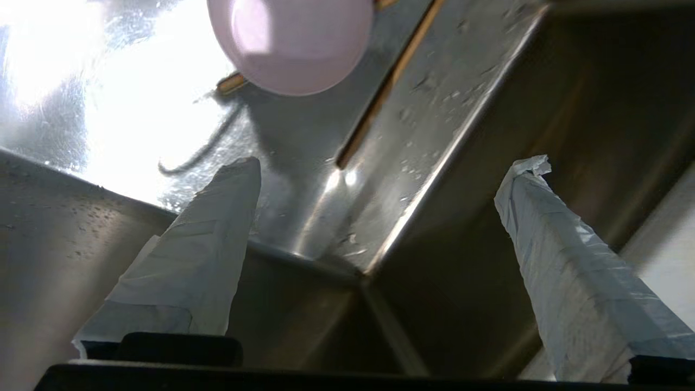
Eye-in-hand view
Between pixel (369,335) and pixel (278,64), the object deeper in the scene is pixel (369,335).
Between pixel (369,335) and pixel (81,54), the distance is 36.7cm.
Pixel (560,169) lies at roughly 29.8cm from the camera.
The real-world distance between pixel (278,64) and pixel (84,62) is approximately 15.4cm.
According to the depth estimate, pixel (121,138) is 30.7cm from the camera.
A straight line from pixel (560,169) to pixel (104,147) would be 39.9cm long.
